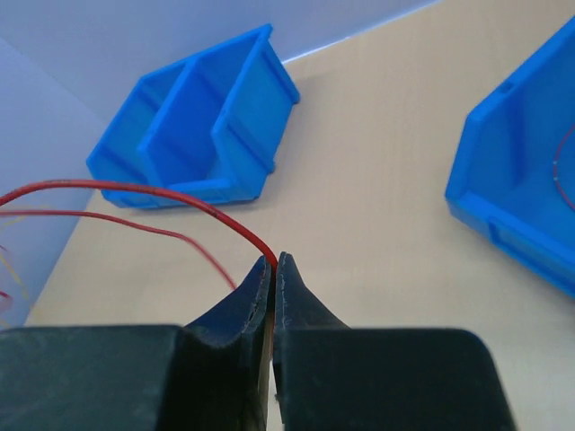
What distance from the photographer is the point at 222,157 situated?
16.53 inches

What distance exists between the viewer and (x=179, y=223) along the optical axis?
54.2 cm

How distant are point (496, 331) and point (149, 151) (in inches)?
17.74

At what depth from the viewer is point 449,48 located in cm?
44.0

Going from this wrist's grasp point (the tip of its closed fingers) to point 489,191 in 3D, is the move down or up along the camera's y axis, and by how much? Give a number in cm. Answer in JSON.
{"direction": "up", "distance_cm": 4.1}

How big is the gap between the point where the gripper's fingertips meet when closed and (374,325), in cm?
19.2

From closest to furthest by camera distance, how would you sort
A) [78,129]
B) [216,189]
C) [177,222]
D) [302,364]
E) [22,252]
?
[302,364] < [216,189] < [177,222] < [22,252] < [78,129]

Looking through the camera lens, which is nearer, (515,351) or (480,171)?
(515,351)

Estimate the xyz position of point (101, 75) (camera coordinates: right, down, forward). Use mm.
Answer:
(-398, -301, 743)

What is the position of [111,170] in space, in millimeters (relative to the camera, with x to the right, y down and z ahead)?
(-302, -82, 601)

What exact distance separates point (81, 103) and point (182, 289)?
24.35 inches

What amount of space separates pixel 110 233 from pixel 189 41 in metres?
0.38

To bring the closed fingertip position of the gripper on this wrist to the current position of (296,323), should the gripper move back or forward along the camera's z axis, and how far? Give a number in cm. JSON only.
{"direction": "back", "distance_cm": 7.1}

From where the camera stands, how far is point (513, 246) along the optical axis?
254mm

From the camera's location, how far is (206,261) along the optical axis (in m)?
0.47

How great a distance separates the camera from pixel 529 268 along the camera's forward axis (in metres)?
0.25

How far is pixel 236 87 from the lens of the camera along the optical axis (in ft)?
1.45

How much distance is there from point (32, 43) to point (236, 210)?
0.59 meters

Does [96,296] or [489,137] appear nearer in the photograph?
[489,137]

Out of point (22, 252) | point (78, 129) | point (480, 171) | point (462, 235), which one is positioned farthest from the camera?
point (78, 129)

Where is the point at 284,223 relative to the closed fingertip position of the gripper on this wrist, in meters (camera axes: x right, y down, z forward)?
(-0.001, -0.013, 0.280)

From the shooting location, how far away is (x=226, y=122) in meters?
0.42

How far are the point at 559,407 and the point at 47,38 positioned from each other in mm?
913

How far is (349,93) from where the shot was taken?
0.50 metres

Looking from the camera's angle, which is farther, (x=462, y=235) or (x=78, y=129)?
(x=78, y=129)

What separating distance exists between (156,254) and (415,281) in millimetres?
378

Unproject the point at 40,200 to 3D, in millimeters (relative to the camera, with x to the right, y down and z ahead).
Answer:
(-510, -36, 720)
